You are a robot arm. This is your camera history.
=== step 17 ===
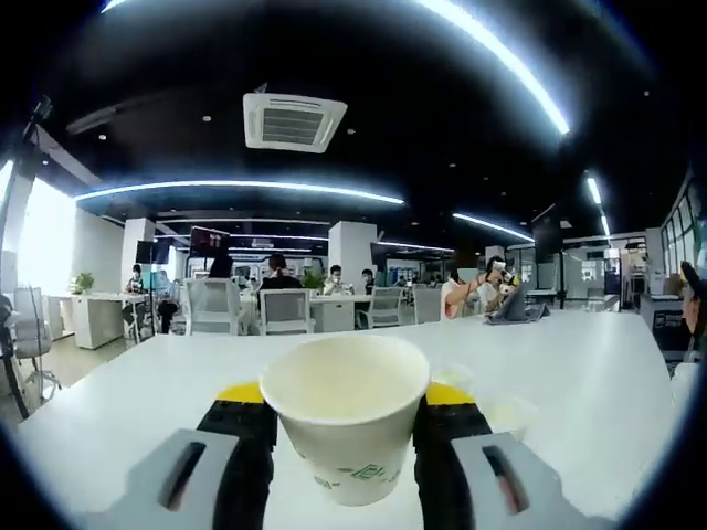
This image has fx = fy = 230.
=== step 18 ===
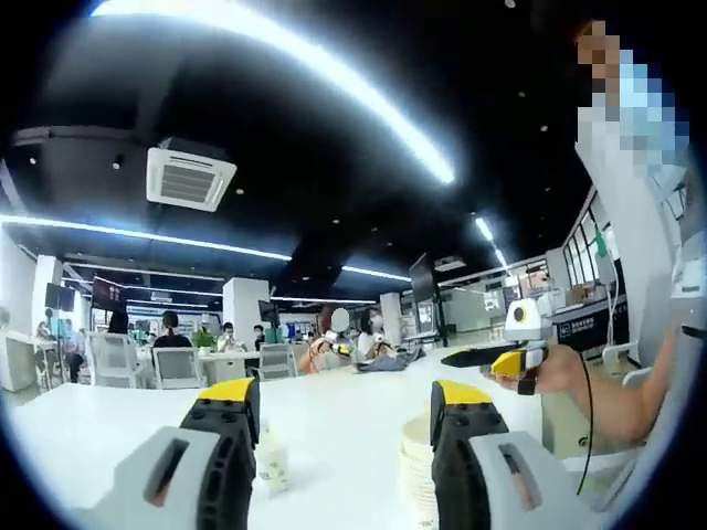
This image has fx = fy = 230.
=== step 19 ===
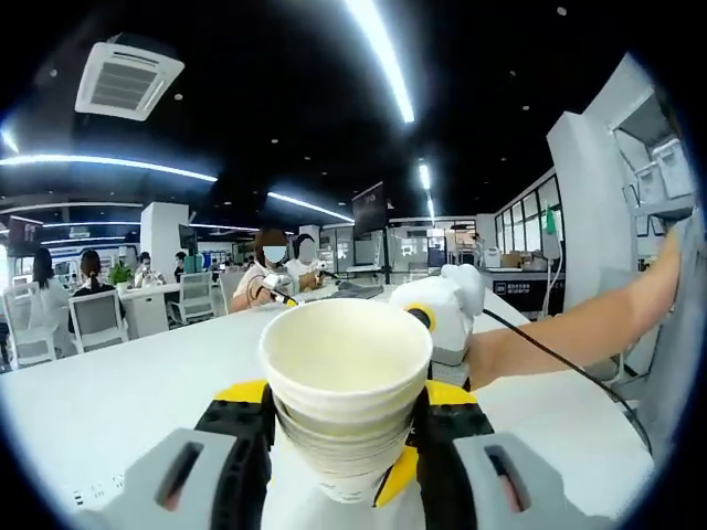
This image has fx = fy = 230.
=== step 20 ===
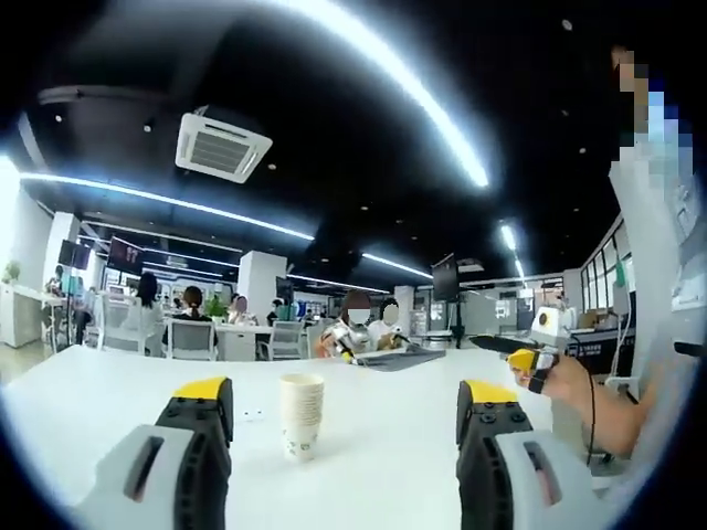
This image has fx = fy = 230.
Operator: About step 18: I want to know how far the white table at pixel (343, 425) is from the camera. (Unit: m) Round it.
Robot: The white table at pixel (343, 425) sits about 0.5m away.
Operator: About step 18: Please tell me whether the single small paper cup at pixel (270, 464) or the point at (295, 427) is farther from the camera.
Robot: The farther one is the point at (295, 427).
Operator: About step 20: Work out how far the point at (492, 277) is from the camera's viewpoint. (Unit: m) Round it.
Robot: 5.7m or so.
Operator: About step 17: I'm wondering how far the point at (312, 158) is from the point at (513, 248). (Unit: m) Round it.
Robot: It's about 6.1m.
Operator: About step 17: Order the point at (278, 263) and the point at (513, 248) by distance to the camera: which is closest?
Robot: The point at (278, 263) is closer.
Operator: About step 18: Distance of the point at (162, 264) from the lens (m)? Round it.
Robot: Around 4.1m.
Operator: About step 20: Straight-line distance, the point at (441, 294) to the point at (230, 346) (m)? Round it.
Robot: I get 2.4m.
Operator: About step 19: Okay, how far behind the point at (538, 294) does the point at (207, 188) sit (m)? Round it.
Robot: Just about 1.6m.
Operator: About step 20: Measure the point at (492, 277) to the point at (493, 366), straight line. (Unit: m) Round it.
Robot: Close to 5.7m.
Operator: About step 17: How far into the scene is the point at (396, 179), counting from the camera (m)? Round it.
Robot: Estimated at 3.5m.
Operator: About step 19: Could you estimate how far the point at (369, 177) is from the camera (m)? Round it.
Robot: Its depth is about 4.3m.
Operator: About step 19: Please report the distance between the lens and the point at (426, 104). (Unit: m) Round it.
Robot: Depth: 2.0m.
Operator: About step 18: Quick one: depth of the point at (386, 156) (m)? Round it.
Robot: The camera is 2.3m from the point at (386, 156).
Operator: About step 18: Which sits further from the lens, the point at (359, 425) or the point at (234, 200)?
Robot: The point at (234, 200) is the farther one.
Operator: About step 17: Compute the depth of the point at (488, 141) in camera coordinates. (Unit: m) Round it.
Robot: I'd estimate 2.2m.
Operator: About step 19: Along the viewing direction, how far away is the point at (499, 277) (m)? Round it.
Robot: It's about 2.4m away.
